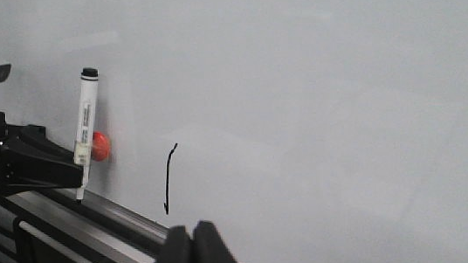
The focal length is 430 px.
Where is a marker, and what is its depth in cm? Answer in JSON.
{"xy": [88, 93], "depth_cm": 37.5}
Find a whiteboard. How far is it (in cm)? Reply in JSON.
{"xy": [301, 65], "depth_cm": 26.9}
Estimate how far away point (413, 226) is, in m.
0.259
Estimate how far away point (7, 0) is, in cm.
44.7
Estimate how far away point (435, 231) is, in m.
0.252
